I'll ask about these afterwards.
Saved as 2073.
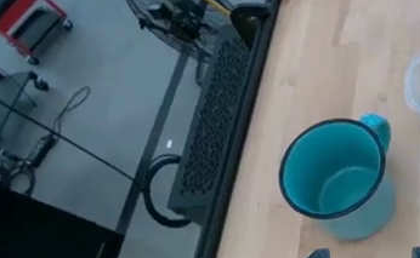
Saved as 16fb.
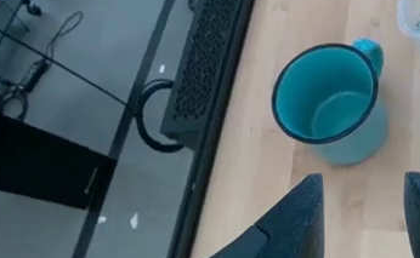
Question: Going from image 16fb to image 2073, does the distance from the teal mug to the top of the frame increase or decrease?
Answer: increase

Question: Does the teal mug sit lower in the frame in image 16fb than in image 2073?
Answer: no

